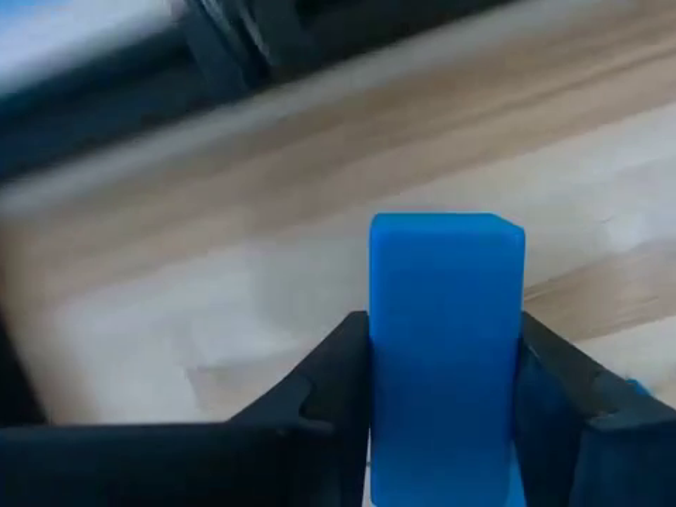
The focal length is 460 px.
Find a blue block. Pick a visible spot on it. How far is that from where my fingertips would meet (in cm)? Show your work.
Where the fingertips would meet: at (433, 337), depth ≈ 11.0 cm
Blue block: at (447, 338), depth ≈ 8.6 cm
Ahead = object depth − fingertip depth = 8.6 − 11.0 = -2.4 cm
Right of the fingertips ≈ 0.0 cm
Down from the fingertips ≈ -0.4 cm
Straight-line distance = √(ahead² + right² + down²) = √((-2.4)² + 0.0² + (-0.4)²) = 2.4 cm
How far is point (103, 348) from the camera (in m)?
0.14
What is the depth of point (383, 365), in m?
0.09
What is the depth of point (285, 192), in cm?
13.2
